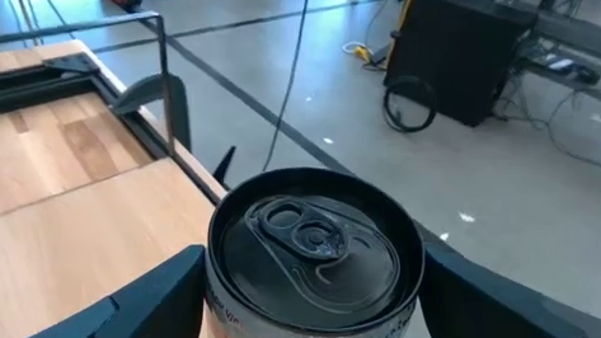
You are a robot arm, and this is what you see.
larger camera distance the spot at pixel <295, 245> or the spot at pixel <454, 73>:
spot at pixel <454, 73>
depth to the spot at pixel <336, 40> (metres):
3.11
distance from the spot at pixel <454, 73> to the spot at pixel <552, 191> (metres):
0.74
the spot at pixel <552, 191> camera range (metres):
1.94
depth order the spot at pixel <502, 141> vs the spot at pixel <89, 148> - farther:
spot at pixel <502, 141>
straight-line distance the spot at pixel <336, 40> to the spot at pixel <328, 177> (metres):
3.15
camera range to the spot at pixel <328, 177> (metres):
0.12
